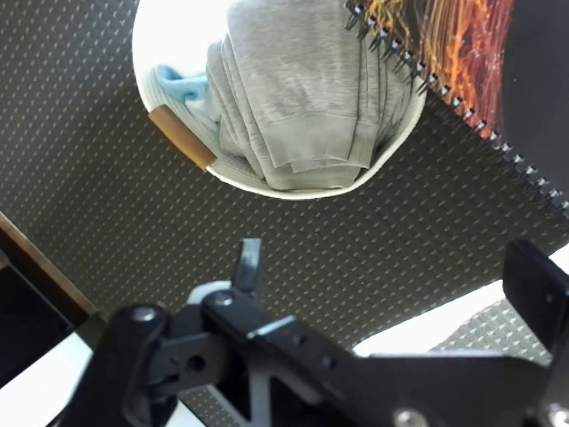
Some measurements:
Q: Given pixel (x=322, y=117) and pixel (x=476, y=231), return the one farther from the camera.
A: Pixel (x=476, y=231)
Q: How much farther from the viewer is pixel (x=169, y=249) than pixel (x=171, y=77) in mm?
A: ~476 millimeters
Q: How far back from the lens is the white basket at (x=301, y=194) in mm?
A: ~652 millimeters
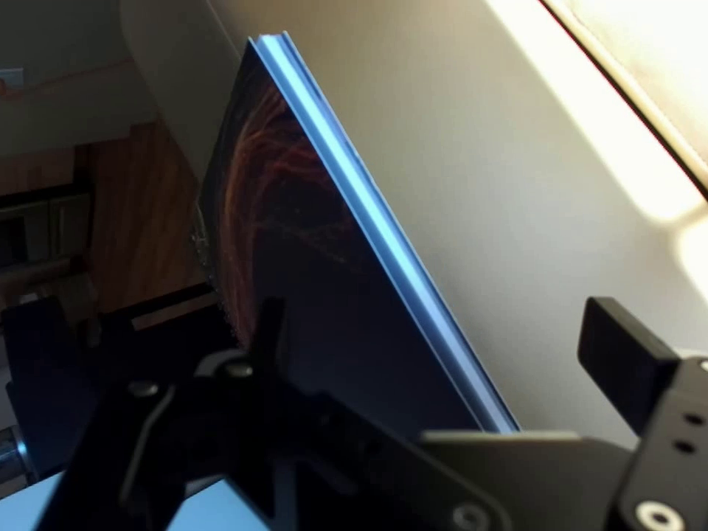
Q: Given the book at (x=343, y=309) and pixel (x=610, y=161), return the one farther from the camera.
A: Pixel (x=610, y=161)
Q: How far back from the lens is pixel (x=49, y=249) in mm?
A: ~3497 millimeters
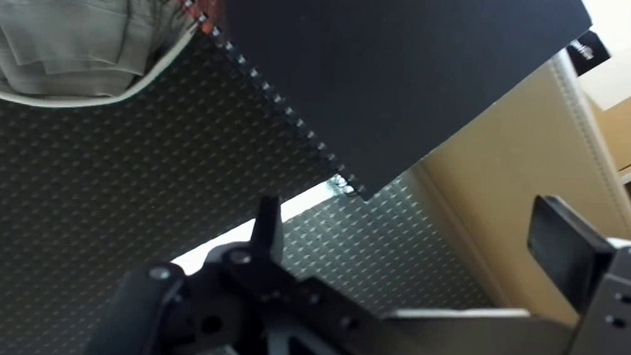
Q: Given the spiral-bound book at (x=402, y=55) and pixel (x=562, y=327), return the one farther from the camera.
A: The spiral-bound book at (x=402, y=55)
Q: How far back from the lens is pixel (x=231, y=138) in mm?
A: ~951 millimeters
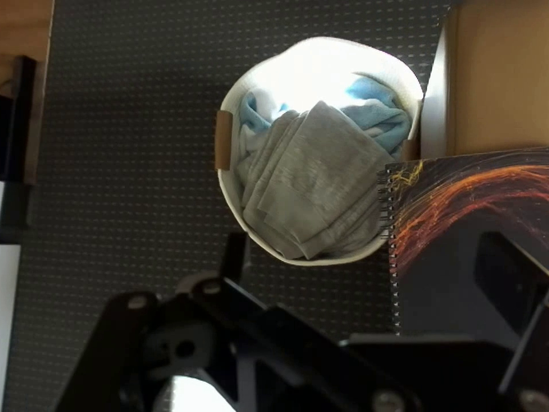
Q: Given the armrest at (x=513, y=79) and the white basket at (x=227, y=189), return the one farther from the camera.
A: The white basket
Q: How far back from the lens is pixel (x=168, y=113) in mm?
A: ~1223 millimeters
